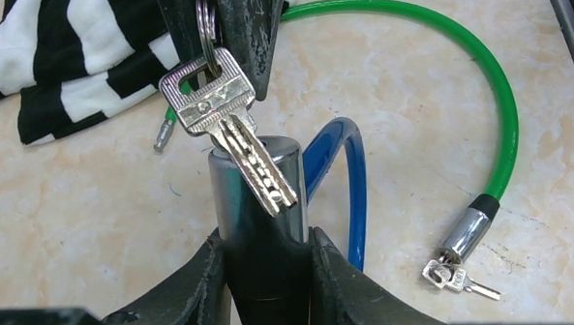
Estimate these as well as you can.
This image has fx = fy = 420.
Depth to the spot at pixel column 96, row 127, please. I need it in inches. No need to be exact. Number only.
17
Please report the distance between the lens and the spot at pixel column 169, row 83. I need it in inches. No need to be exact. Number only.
4
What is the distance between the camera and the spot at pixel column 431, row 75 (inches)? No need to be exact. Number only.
16
